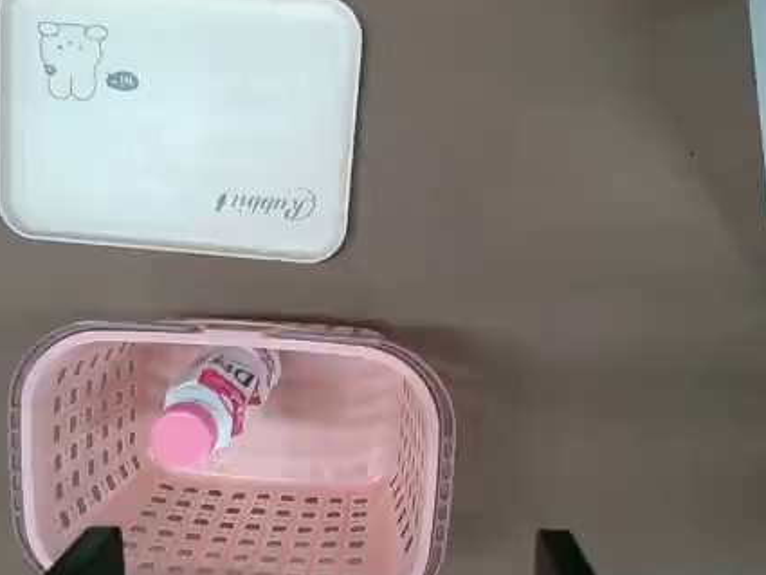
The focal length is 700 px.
> How far should you strafe to line up with the bottle? Answer in millimetres. No need to be exact.
97 mm left, approximately.
> Camera-to-bottle range? Answer in millimetres. No need to be exact.
Around 493 mm.
